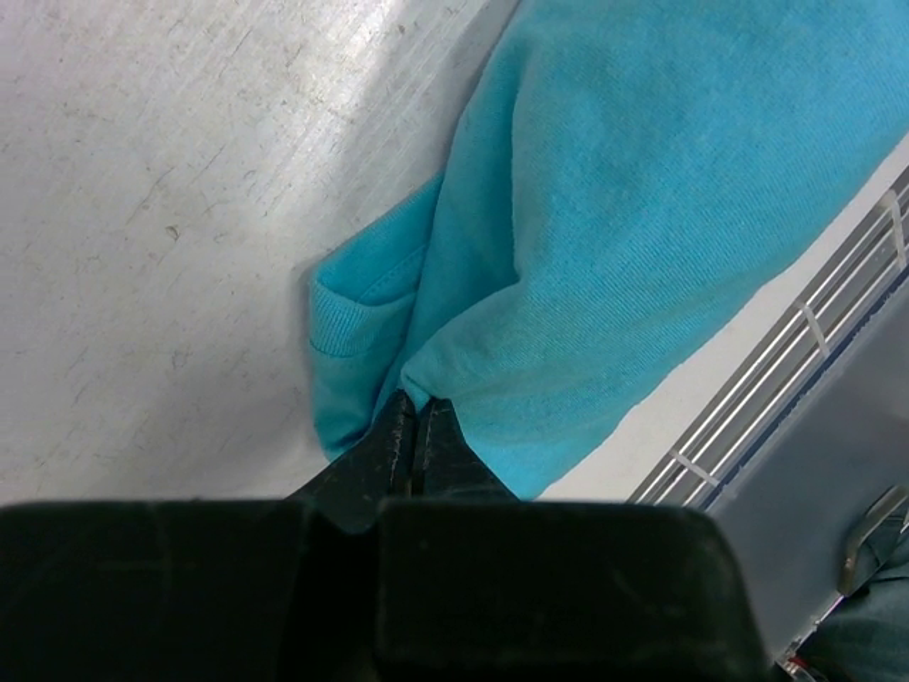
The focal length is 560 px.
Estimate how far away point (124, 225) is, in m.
0.12
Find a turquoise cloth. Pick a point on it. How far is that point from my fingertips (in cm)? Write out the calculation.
Where the fingertips would meet: at (423, 409), depth ≈ 14.9 cm
Turquoise cloth: at (655, 152), depth ≈ 10.1 cm
Forward = object depth − fingertip depth = 10.1 − 14.9 = -4.8 cm
Right of the fingertips ≈ 4.4 cm
Down from the fingertips ≈ -5.2 cm
Total distance = √(forward² + right² + down²) = √((-4.8)² + 4.4² + (-5.2)²) = 8.3 cm
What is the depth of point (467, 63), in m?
0.14
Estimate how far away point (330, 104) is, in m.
0.13
